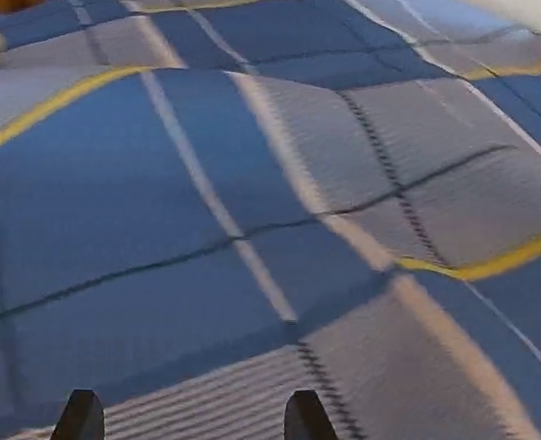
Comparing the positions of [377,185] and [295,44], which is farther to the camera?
[295,44]

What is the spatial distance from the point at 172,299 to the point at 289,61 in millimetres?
194

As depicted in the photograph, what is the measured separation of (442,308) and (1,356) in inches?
5.88

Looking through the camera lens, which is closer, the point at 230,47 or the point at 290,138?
the point at 290,138

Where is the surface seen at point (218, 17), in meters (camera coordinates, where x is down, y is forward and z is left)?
(-0.151, 0.356, 0.035)

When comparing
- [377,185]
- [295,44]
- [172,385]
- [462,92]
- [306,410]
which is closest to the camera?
[306,410]

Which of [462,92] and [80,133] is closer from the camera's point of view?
[80,133]

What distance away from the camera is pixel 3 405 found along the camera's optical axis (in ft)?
0.451

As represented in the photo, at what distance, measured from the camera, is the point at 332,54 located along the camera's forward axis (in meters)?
0.324

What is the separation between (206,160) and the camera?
0.223m

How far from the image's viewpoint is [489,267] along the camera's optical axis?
0.196 metres

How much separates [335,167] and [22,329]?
0.469 feet

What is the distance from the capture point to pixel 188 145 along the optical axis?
22.3cm

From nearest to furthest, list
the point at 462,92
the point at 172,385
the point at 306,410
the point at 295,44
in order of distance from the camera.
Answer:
the point at 306,410, the point at 172,385, the point at 462,92, the point at 295,44

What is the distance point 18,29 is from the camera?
350 mm

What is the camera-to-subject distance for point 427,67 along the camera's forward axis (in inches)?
12.78

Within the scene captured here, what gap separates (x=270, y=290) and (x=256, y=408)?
0.046 meters

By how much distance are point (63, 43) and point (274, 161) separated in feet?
0.678

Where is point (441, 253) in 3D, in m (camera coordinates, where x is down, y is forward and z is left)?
(0.013, 0.201, -0.071)

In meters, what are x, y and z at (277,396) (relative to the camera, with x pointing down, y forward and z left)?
(0.054, 0.150, -0.003)

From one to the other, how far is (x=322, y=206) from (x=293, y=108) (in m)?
0.045

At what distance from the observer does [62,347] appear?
0.157 meters

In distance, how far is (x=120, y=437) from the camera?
13.5cm
